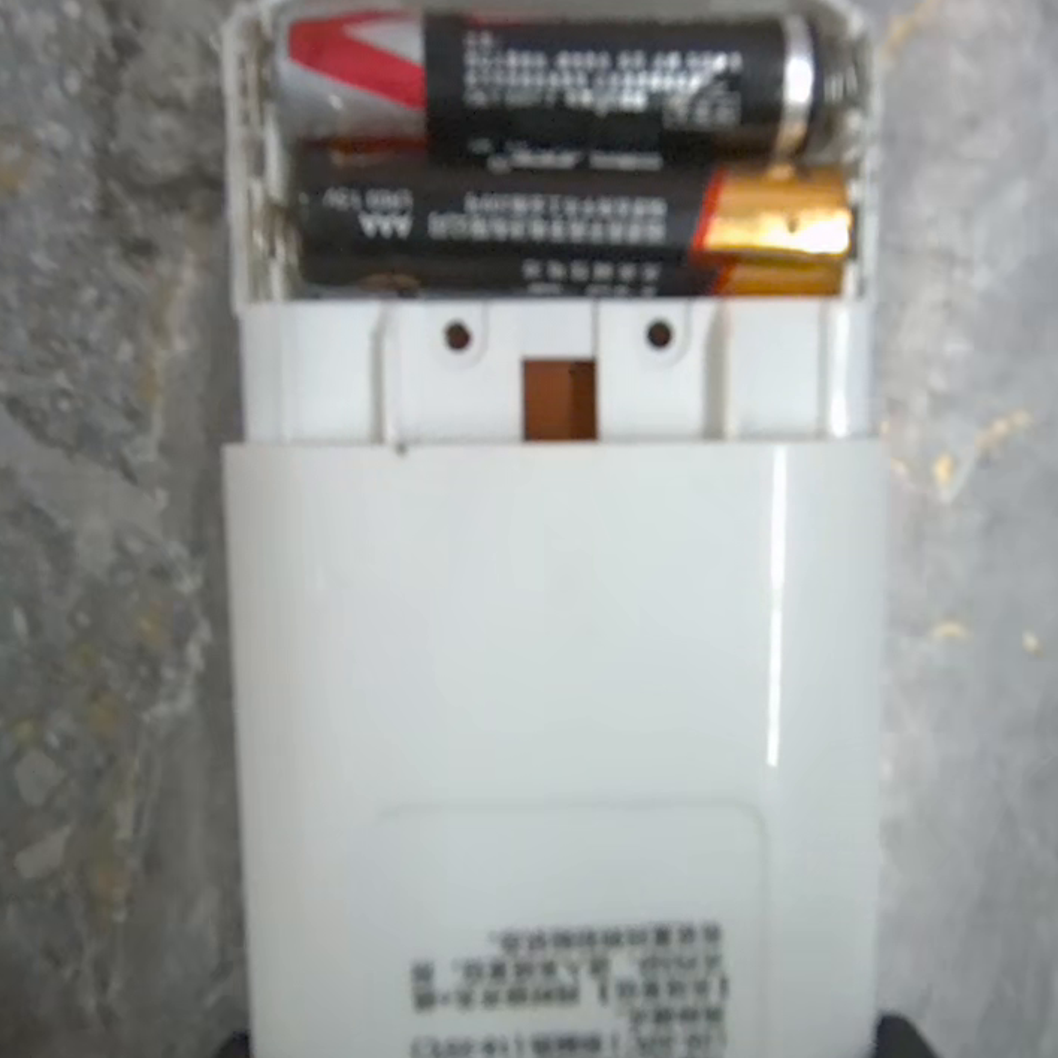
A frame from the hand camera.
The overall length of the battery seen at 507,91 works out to 4.6 cm.
